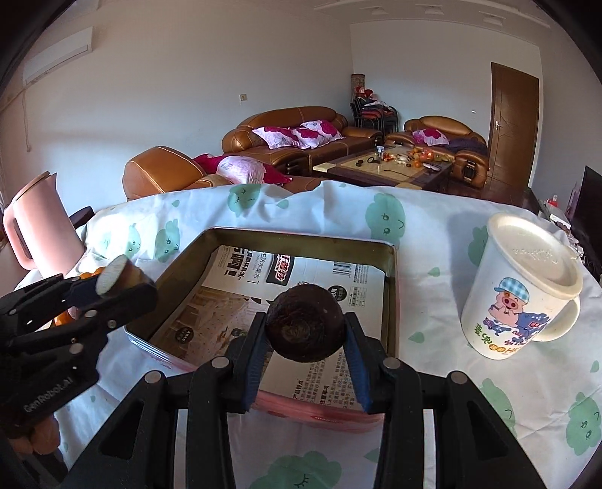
With the gripper fingers opening to 2 centimeters, is the dark brown round fruit @ (305,327) narrow enough to fit between them? Reply YES or NO. Answer: NO.
in the picture, is the paper-lined tin @ (297,236) down or up relative to the dark brown round fruit @ (305,327)? Answer: up
Quick one: is the dark brown round fruit @ (305,327) farther from the lens than the paper-lined tin @ (297,236), or closer? Answer: closer
